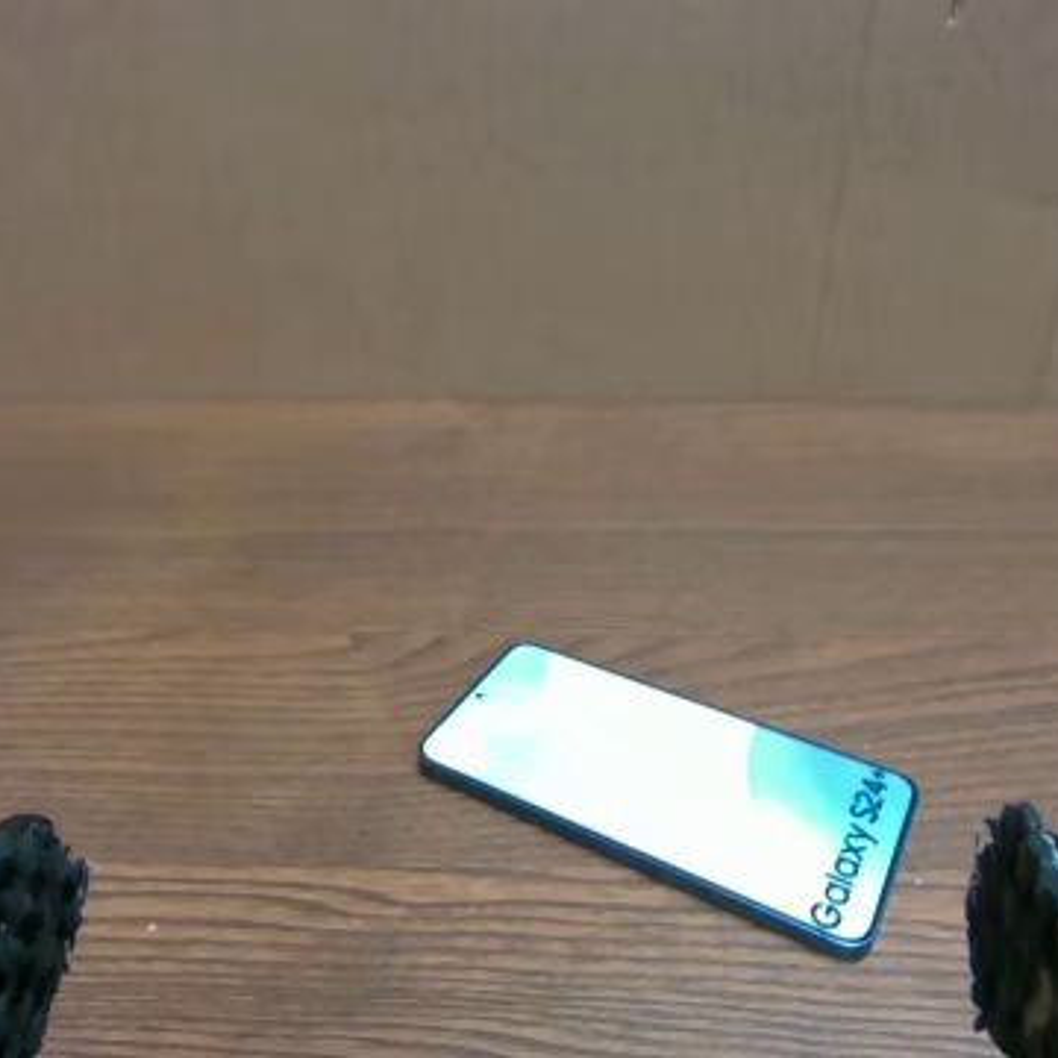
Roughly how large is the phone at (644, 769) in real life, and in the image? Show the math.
Physical span ≈ 15.6 cm
Edges: (464, 692), (891, 875)
Apparent span = sqrt((891 - 464)^2 + (875 - 692)^2) = 465 px
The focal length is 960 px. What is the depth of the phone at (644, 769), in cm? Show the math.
Depth = focal length * physical span / apparent span = 960 * 15.6 / 465 = 32.2 cm
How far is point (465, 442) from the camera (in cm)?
56.1
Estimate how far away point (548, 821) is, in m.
0.31
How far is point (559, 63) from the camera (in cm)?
52.5
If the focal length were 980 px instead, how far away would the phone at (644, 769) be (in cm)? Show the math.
Depth = focal length * physical span / apparent span = 980 * 15.6 / 465 = 32.9 cm
